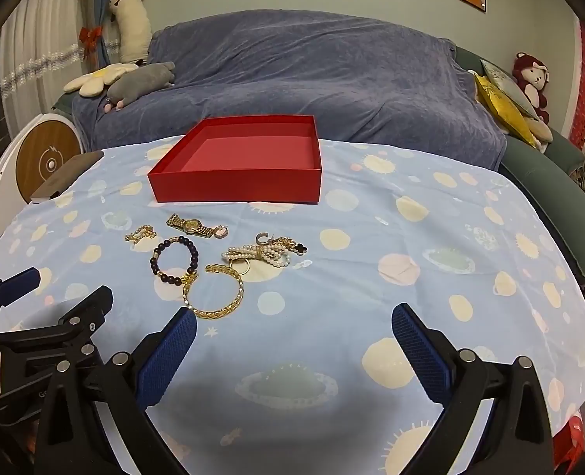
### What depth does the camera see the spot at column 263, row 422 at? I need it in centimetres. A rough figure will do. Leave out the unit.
13

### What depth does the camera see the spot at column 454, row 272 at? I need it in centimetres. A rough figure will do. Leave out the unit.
23

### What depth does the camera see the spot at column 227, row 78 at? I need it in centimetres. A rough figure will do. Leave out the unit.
104

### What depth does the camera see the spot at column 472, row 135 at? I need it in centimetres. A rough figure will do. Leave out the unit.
77

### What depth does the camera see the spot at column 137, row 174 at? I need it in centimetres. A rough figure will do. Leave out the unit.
38

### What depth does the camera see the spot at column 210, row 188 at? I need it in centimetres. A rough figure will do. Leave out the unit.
30

